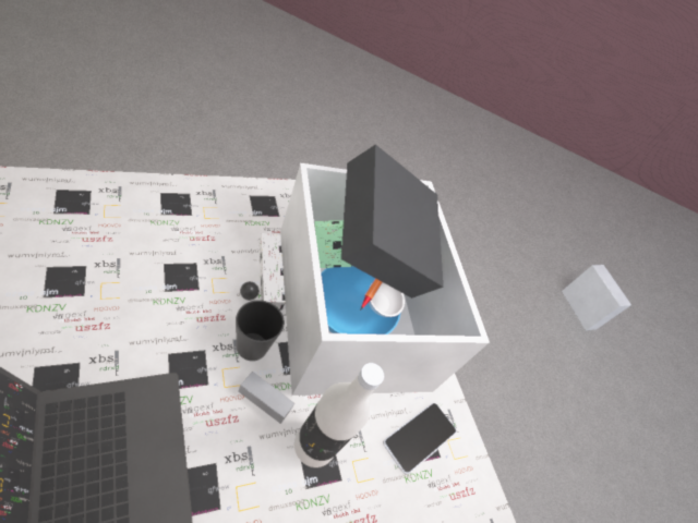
Q: Quick check: how far is the surface at (212, 76) from the phone located at (419, 438)?
A: 2.302 meters
Q: the depth at the surface at (212, 76)?
A: 2.513 meters
Q: which one closer to camera, the box located at (272, 270) or the bottle located at (337, 417)?
A: the bottle
Q: What's the z-distance of the phone located at (419, 438) from the camera?
A: 0.874 meters
